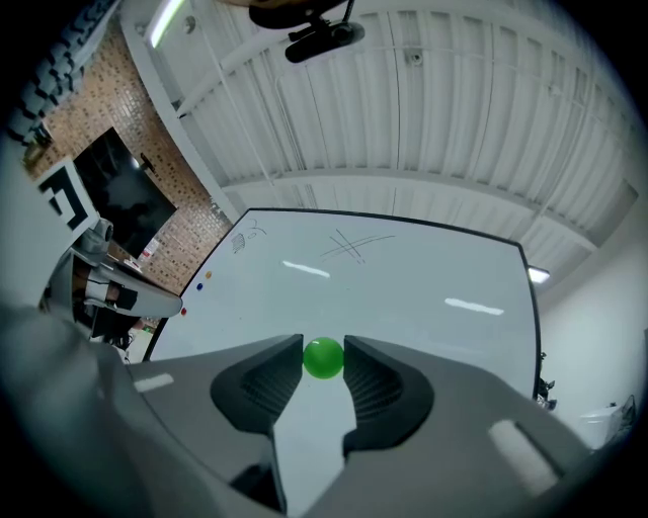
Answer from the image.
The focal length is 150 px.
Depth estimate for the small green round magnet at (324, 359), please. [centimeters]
10.1 centimeters

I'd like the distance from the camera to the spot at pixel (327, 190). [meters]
2.111 meters

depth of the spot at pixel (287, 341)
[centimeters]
9.1 centimeters

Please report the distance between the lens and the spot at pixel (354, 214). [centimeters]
55.1 centimeters

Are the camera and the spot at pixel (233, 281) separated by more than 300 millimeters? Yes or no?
Yes

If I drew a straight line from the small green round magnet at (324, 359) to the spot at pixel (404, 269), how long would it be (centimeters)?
34.8 centimeters

